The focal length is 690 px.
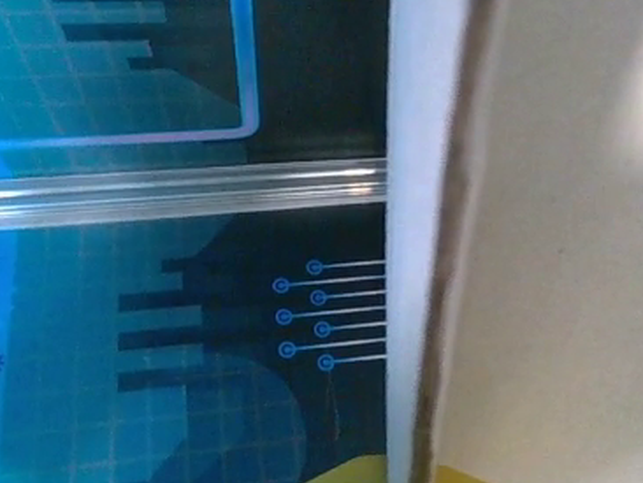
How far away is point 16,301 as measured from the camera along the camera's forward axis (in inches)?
29.24

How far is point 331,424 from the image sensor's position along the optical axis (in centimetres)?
69.8

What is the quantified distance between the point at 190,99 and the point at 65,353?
0.937ft

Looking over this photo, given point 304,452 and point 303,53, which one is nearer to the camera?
point 303,53

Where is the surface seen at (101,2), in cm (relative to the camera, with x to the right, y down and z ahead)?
(-17.4, -19.0, 56.7)

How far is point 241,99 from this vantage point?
0.685 m

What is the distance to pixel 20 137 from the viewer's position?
0.712m

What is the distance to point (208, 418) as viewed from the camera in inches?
27.35

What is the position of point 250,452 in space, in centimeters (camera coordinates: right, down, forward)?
(-6.9, 20.7, 68.2)

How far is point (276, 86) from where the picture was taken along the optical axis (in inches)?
26.47

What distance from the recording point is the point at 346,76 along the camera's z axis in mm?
662

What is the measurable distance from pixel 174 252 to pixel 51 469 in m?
0.246

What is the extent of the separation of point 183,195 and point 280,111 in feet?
0.520

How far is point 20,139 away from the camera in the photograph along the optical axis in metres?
0.715

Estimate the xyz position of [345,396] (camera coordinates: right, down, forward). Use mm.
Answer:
(26, 160, 712)

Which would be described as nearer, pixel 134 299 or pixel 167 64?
pixel 167 64

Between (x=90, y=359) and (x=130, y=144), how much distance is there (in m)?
0.223

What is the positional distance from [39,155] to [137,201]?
10.7 cm

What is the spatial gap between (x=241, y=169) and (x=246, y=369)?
22.2 cm

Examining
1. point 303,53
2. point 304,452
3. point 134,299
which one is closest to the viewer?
point 303,53

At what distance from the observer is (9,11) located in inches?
22.44

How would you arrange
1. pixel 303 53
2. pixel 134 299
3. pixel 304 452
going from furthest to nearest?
1. pixel 134 299
2. pixel 304 452
3. pixel 303 53

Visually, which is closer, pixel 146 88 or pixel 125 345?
pixel 146 88
